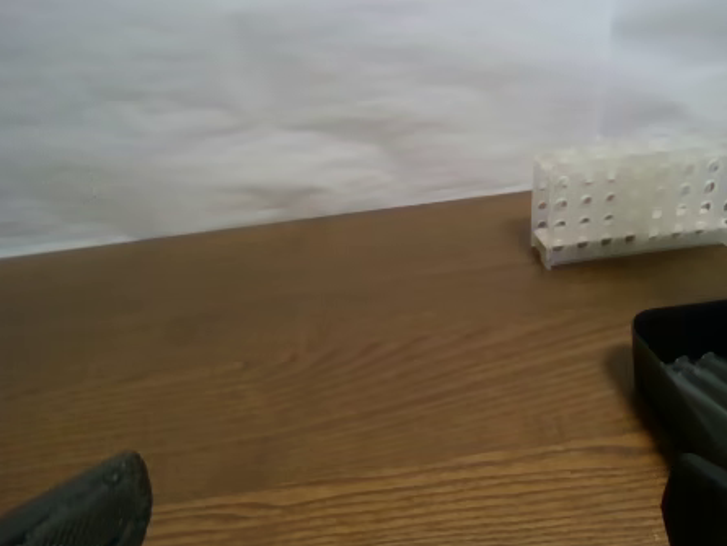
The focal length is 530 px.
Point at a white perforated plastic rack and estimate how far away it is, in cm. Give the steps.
Position in the image: (644, 199)
Endpoints: (635, 149), (646, 251)
Size in pixels = sqrt((646 - 635)^2 + (251 - 149)^2) = 103 px
True size ≈ 9.3 cm
Distance = focal length * true size / size in pixels = 530 * 9.3 / 103 = 47.9 cm
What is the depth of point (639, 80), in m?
0.583
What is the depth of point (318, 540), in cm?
26.7
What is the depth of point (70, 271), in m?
0.568
